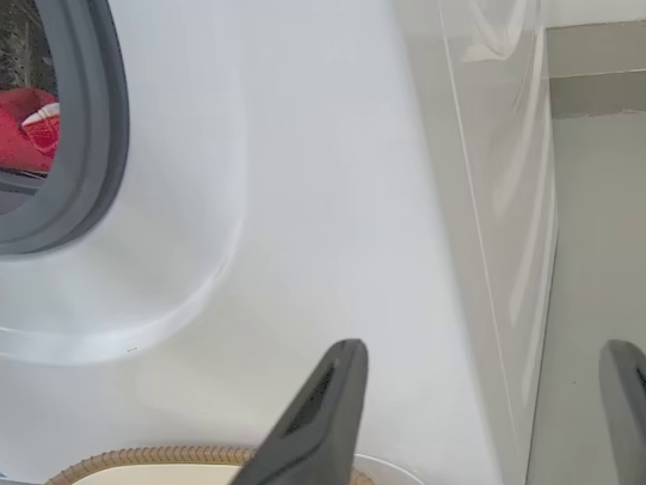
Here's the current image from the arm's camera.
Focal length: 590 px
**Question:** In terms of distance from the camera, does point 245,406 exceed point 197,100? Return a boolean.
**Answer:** True

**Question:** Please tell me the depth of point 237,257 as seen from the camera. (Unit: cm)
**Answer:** 32.1

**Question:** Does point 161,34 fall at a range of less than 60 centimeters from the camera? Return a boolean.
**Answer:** True

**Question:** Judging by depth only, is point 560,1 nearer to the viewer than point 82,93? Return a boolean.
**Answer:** False

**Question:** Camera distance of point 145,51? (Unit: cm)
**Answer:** 29.0

